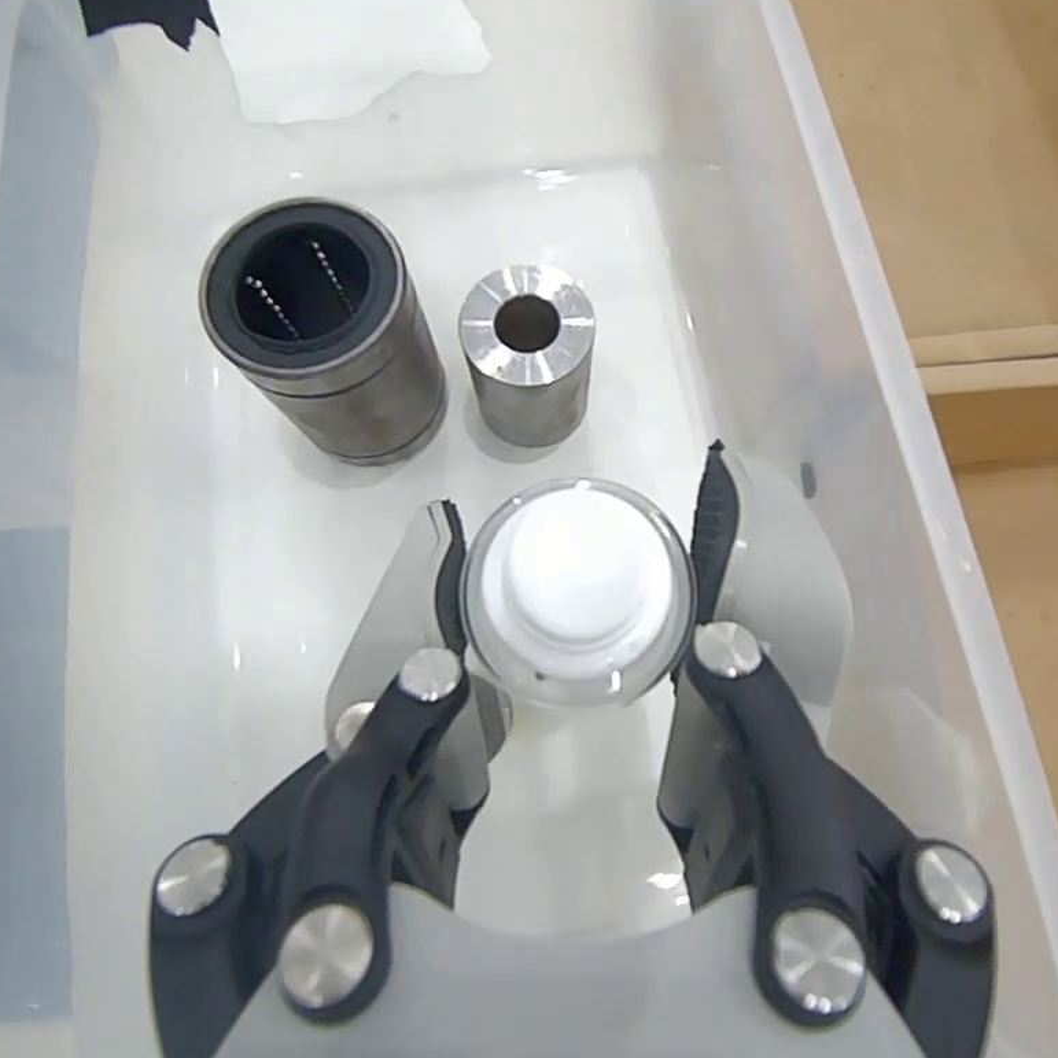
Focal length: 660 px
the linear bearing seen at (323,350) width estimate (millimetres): 49
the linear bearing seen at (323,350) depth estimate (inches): 6.3
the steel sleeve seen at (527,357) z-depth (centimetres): 18.3
